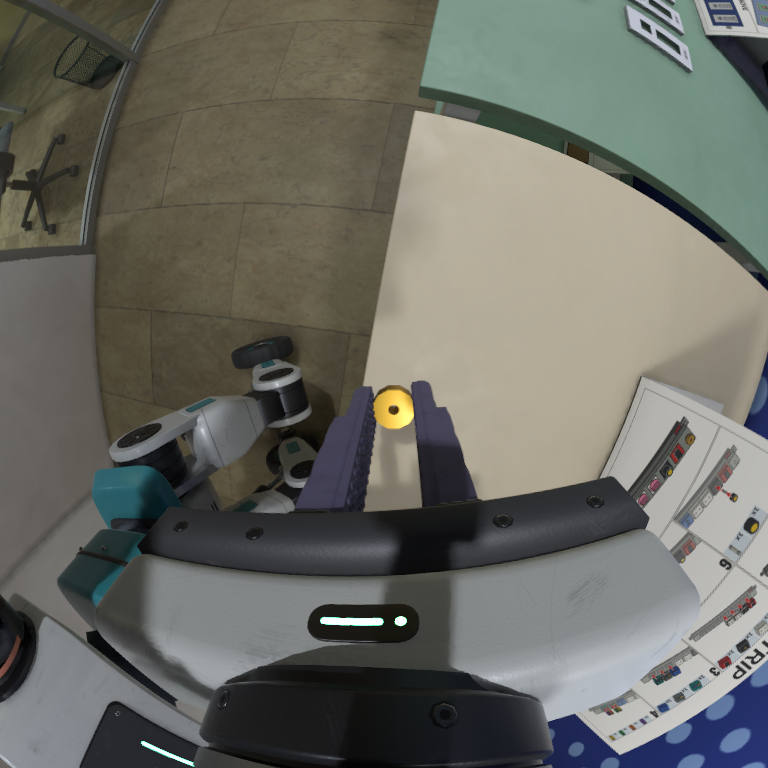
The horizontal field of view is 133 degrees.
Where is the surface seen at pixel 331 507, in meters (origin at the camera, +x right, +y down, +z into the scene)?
(-0.016, 0.037, 0.095)

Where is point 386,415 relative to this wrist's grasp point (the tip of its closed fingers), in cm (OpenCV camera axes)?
(-0.5, 0.8, -0.8)

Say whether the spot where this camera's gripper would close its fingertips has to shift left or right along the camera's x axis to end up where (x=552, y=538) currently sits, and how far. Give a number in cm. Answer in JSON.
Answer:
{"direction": "right", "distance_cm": 2.9}

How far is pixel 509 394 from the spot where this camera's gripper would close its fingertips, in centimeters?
16.5

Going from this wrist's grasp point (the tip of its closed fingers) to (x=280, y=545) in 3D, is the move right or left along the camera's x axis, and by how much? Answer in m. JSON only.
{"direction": "left", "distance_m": 0.030}

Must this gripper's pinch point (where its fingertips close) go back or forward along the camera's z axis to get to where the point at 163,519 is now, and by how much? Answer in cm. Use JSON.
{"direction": "back", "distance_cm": 13.3}

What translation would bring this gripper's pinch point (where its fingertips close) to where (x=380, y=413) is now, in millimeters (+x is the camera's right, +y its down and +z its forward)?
(-8, 7, -9)

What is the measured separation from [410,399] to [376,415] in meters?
0.023

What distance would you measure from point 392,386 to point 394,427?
0.025m

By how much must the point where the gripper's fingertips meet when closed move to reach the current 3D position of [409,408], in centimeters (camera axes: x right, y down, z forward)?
(0.9, 0.4, -1.0)

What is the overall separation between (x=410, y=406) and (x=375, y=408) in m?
0.021

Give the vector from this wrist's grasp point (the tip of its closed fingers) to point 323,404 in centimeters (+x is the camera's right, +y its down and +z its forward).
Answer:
(-22.8, 6.4, 99.0)

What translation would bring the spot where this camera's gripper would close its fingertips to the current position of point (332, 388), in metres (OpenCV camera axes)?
(-0.191, 0.005, 0.969)

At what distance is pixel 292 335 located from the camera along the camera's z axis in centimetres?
111.8

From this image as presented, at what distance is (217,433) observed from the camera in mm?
561

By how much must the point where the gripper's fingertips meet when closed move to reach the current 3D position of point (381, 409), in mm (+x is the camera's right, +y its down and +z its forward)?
(-8, 4, -10)

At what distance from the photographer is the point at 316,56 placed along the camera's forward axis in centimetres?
76.7

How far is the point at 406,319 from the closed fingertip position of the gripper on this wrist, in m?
0.116

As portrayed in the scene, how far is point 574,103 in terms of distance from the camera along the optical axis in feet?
0.706

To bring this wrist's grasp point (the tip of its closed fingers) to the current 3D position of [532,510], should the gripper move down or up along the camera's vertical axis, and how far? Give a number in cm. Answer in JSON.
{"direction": "down", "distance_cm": 1.8}
